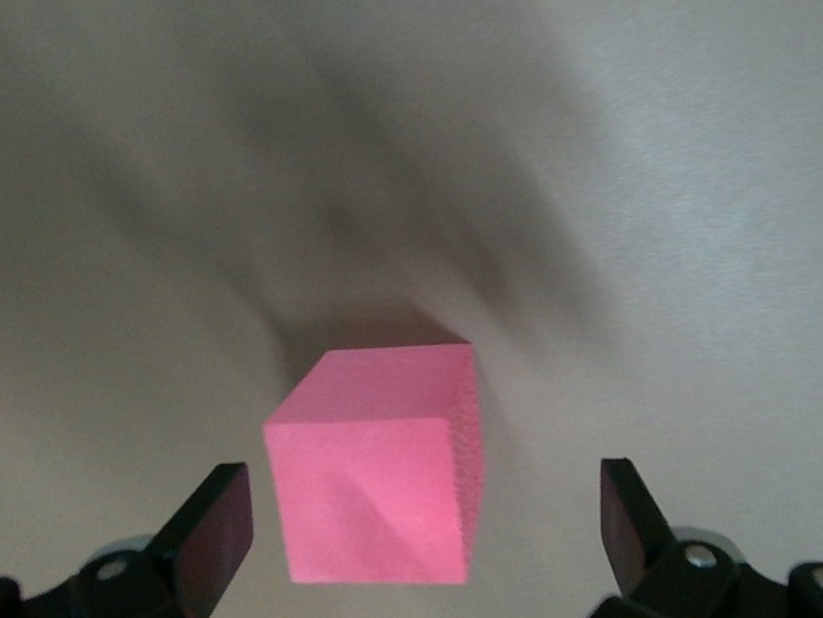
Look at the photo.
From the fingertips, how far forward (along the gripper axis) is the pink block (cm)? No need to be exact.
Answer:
2 centimeters.
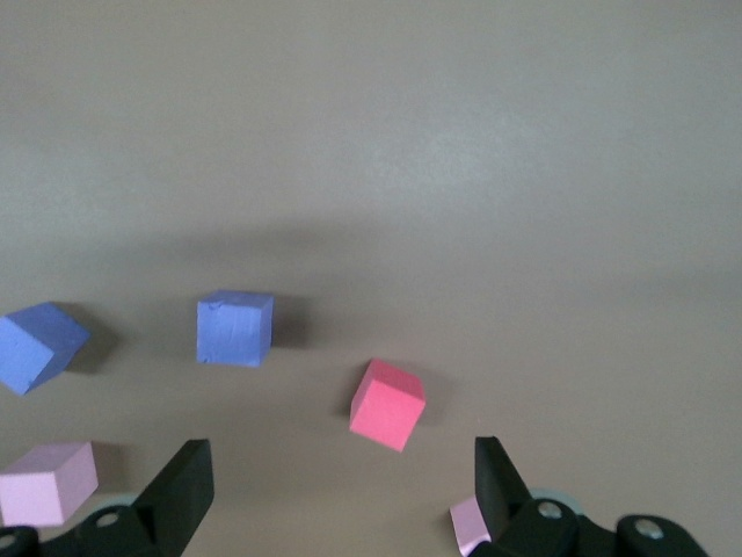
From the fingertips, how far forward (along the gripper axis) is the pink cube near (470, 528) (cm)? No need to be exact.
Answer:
30 centimeters.
